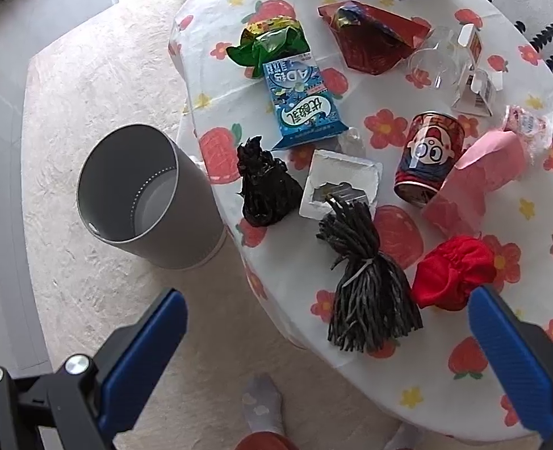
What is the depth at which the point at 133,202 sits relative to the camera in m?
0.794

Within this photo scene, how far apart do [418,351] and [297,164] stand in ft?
0.825

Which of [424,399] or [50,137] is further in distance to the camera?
[50,137]

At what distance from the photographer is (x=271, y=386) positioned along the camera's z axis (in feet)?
2.333

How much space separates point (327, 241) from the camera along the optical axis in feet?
1.111

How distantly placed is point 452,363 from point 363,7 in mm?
442

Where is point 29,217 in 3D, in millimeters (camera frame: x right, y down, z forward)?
(-801, -1, 919)

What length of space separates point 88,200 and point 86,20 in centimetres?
107.5

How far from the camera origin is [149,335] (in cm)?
9.7

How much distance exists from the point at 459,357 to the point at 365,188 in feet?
0.708

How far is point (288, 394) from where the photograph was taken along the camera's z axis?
712 millimetres

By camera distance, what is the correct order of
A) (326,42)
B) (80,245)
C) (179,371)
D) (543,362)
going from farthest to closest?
(80,245) > (179,371) > (326,42) > (543,362)

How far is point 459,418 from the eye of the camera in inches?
12.07

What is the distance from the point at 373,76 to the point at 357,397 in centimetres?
63.9

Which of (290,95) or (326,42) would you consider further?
(326,42)

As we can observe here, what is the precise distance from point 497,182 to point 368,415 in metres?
0.588

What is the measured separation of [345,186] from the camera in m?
0.361

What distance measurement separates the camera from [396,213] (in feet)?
1.221

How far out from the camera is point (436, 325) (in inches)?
13.28

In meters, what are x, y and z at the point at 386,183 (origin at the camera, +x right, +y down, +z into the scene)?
(0.125, -0.046, 0.382)

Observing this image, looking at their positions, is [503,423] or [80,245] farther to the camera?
[80,245]

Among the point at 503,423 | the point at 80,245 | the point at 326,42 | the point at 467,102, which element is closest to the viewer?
the point at 503,423

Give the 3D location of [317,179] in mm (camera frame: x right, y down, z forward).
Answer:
(42, -47, 363)
